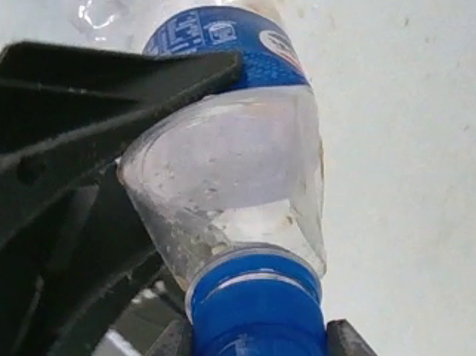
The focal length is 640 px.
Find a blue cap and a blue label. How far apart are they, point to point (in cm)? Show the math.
Blue cap: at (257, 321), depth ~ 13.0 cm
Blue label: at (215, 28), depth ~ 22.9 cm
Gap in the image plane ~ 9.6 cm
Depth gap = 22.9 - 13.0 = 9.9 cm
Straight-line distance = sqrt(gap in the image plane**2 + depth gap**2) = sqrt(9.6**2 + 9.9**2) = 13.8 cm
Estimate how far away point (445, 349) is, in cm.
38.3
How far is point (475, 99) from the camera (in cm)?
34.4
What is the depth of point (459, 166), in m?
0.357
